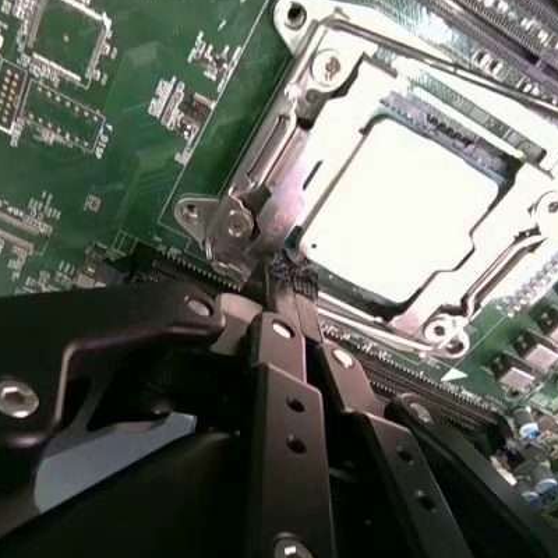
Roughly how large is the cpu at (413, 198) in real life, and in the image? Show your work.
True size ≈ 4.3 cm
Opposite edges: (359, 287), (445, 148)
Size in the image = √((445 − 359)² + (287 − 148)²) = 163 px
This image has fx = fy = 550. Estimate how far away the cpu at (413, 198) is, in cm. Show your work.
Distance from the camera = focal length × true size / size in the image = 550 × 4.3 / 163 = 14.5 cm
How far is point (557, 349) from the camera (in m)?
0.173
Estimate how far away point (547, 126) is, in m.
0.137
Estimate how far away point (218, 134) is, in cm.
14.3
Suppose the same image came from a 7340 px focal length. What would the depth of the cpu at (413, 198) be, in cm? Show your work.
Distance from the camera = focal length × true size / size in the image = 7340 × 4.3 / 163 = 193.6 cm
